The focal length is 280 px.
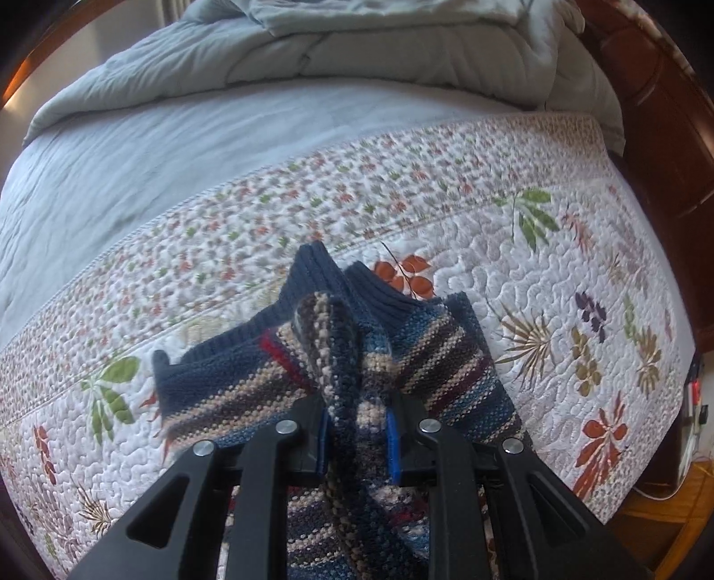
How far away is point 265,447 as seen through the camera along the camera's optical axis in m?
0.068

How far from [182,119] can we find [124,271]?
0.997ft

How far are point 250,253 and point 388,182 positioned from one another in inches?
6.98

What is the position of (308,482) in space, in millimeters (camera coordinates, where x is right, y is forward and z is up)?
(-14, 67, -53)

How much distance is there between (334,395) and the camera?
100 mm

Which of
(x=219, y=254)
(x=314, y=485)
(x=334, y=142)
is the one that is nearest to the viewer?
(x=314, y=485)

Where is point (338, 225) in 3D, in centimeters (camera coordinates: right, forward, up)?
(-1.9, 28.4, 8.3)

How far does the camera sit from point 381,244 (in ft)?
0.918

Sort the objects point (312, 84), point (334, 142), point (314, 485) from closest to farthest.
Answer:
1. point (314, 485)
2. point (334, 142)
3. point (312, 84)

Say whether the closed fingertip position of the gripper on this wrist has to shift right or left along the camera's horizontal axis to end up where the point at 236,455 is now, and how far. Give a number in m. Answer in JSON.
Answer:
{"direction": "left", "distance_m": 0.037}

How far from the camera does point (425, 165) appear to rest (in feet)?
1.013

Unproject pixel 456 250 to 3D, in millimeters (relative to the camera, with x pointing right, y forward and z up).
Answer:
(108, 281, 57)

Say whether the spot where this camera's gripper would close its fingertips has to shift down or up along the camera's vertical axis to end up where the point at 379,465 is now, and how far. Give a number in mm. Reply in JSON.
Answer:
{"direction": "down", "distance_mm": 27}

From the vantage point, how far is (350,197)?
0.292 metres

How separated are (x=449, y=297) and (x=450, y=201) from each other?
0.411 ft

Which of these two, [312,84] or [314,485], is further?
[312,84]

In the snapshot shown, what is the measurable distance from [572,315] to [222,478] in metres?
0.380

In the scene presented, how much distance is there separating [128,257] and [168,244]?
0.244 feet

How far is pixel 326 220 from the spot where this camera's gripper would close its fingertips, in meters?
0.201

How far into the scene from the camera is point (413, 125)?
1.089 ft

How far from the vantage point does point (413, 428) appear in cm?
8.2

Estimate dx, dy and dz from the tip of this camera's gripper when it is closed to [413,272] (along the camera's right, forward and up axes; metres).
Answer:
(0.058, 0.141, 0.065)

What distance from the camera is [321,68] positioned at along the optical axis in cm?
36.6

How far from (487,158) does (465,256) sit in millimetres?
176

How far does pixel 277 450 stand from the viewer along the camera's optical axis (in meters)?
0.067

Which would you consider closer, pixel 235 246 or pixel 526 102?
pixel 235 246

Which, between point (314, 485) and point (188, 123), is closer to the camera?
point (314, 485)
